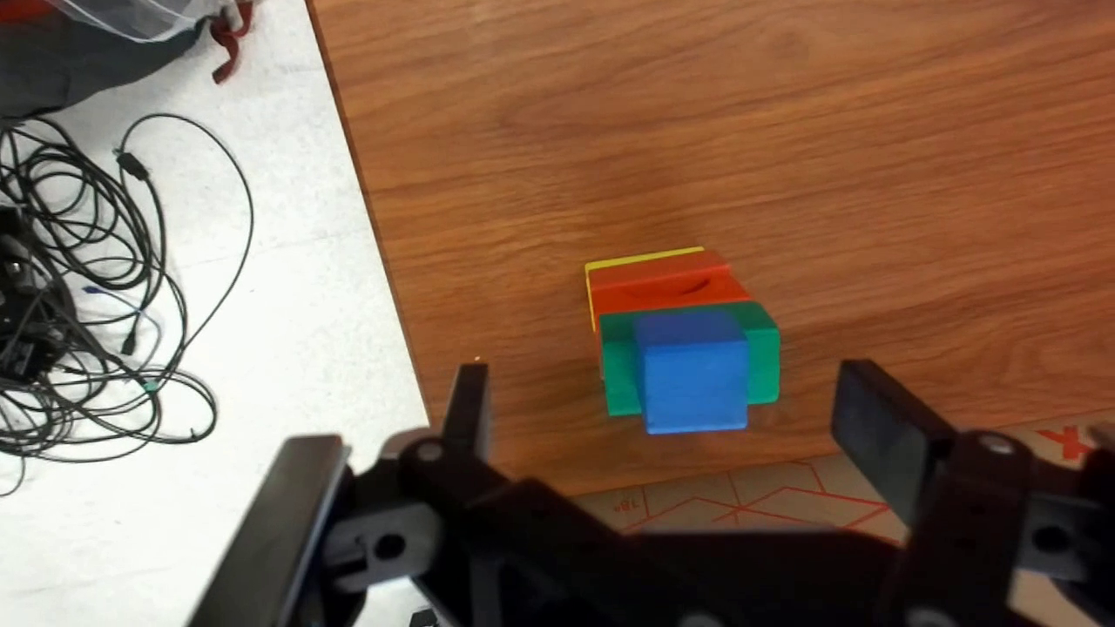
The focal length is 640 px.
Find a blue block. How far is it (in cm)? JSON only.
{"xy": [691, 342], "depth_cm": 19.5}
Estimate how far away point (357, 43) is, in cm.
30.2
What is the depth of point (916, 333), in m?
0.344
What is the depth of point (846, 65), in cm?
30.2
